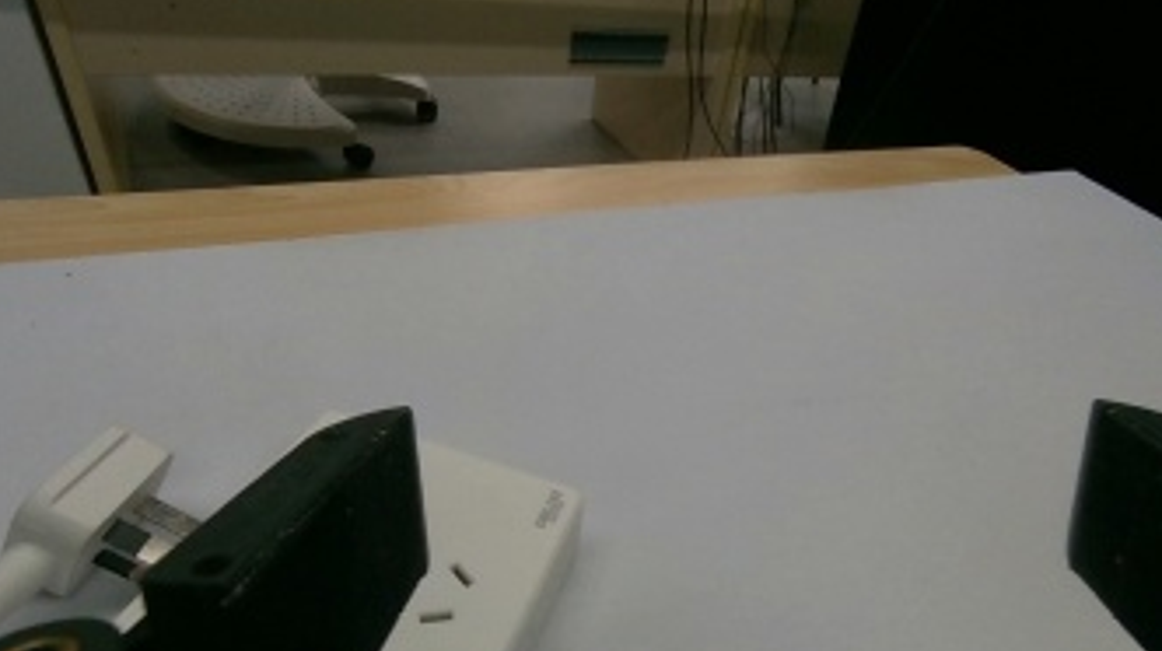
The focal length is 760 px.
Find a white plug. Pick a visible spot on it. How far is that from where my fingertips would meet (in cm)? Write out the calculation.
Where the fingertips would meet: pixel (734, 439), depth ≈ 11.2 cm
White plug: pixel (106, 481), depth ≈ 18.8 cm
Forward = object depth − fingertip depth = 18.8 − 11.2 = 7.6 cm
Right of the fingertips ≈ -14.9 cm
Down from the fingertips ≈ 1.5 cm
Distance = √(forward² + right² + down²) = √(7.6² + (-14.9)² + 1.5²) = 16.8 cm
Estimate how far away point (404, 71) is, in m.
1.300
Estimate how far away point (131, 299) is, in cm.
28.9
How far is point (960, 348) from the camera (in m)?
0.379
